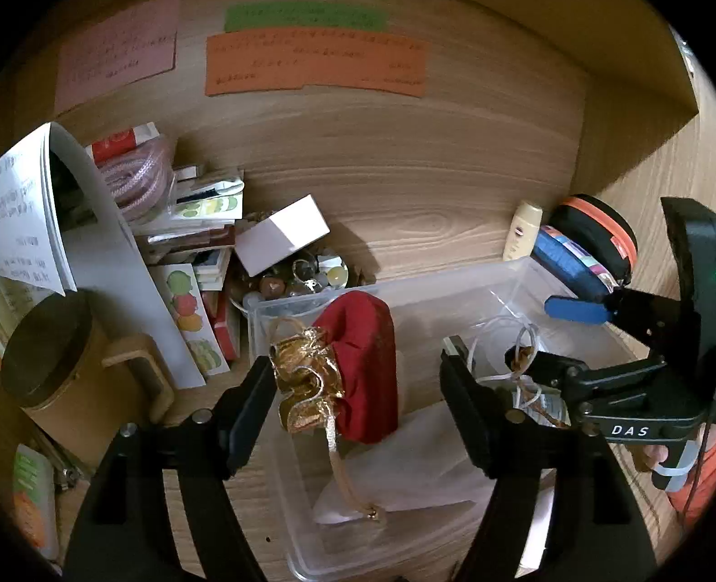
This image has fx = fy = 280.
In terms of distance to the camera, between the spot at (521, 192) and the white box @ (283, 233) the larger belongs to the spot at (521, 192).
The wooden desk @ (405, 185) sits 28.4 centimeters from the camera.
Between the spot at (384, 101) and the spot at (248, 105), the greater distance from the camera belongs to the spot at (384, 101).
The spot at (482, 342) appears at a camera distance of 25.1 centimeters.
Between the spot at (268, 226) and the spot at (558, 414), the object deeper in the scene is the spot at (268, 226).
